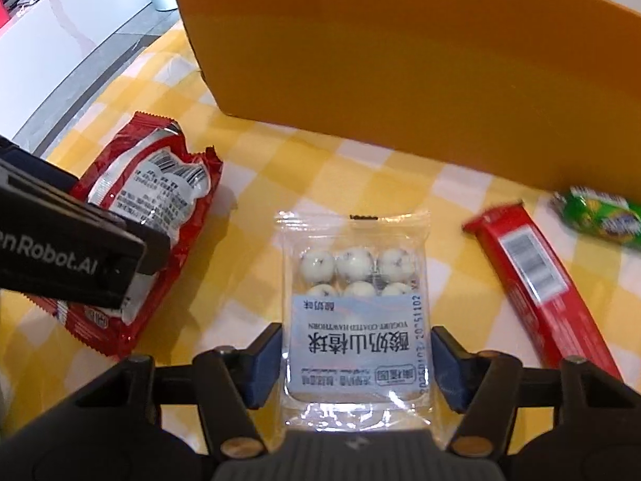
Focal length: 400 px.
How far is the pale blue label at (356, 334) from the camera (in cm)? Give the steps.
Actual span ≈ 3.4 cm
Endpoints: (355, 297), (358, 395)
Span in the image = √((358 − 355)² + (395 − 297)²) = 98 px
Depth = focal length × actual span ÷ span in the image = 400 × 3.4 ÷ 98 = 13.9 cm
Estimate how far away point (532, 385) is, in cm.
8.3
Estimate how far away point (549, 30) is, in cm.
11.7
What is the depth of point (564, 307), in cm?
14.8
